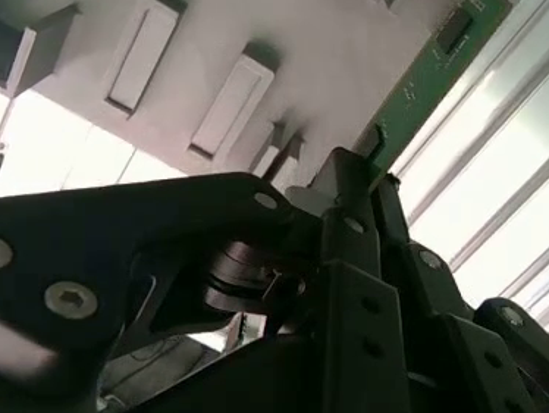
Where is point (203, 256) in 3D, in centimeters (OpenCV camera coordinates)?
(-1.3, 0.9, 10.8)

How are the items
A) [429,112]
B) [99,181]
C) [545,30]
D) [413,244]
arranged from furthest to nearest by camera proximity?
[99,181], [545,30], [429,112], [413,244]

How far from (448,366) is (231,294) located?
4.3 cm

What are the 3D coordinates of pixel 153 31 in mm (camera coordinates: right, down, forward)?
(-52, -75, 257)

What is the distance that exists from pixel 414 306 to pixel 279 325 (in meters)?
0.027

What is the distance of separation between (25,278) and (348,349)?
44 mm

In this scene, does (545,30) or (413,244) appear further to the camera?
(545,30)

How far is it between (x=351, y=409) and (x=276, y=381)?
0.043 feet

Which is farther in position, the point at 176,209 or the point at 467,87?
the point at 467,87

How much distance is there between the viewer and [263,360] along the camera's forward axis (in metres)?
0.083

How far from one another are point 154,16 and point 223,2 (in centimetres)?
3.0

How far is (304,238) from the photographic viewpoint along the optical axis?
0.123m

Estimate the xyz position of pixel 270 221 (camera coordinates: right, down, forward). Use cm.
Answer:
(-0.1, 0.3, 11.3)

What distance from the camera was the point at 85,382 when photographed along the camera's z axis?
0.074 metres

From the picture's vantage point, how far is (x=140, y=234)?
92 mm

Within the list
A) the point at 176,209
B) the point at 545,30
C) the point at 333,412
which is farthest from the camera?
the point at 545,30

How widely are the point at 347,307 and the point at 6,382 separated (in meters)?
0.047

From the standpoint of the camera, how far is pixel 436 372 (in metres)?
0.097

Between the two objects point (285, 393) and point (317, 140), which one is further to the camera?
point (317, 140)

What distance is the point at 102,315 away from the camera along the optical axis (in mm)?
76

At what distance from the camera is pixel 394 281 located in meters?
0.126

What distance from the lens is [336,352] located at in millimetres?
79

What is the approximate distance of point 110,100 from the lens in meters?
0.275
